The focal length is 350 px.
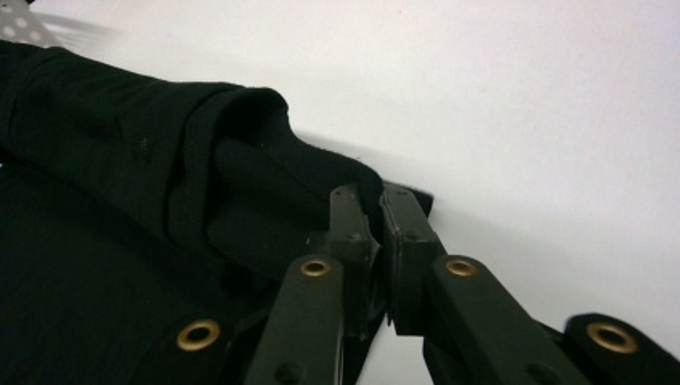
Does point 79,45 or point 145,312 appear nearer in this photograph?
point 145,312

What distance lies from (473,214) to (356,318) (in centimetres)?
14.5

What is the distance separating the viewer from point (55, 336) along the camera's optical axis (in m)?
0.213

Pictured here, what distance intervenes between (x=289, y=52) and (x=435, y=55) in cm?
13.1

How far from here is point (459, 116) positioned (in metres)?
0.239

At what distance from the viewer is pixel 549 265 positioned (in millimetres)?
180

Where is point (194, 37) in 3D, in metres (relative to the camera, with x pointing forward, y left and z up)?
(0.372, 0.155, 0.165)

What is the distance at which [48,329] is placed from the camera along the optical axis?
216 millimetres

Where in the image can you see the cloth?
(105, 161)

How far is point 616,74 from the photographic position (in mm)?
228

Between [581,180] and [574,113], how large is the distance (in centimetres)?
5.1

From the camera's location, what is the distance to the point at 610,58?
0.235 metres

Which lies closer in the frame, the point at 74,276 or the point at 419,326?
the point at 419,326

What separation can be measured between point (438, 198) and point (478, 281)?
150 millimetres

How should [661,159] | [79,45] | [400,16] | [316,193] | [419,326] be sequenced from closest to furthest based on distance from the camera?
1. [419,326]
2. [316,193]
3. [661,159]
4. [400,16]
5. [79,45]

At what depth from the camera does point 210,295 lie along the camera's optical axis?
0.194 metres

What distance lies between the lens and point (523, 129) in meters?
0.223

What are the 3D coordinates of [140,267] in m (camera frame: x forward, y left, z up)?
(0.217, 0.124, -0.047)
